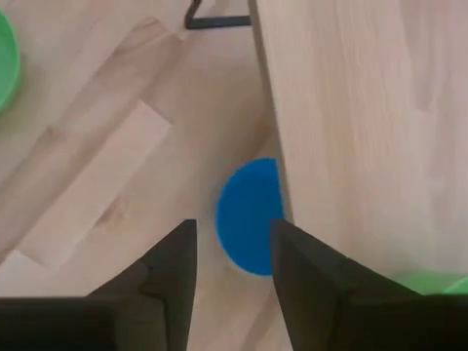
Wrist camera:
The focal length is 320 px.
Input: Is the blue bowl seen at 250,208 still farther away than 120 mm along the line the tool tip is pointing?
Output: Yes.
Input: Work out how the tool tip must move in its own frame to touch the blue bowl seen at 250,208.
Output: Right 39 mm / down 101 mm / forward 224 mm.
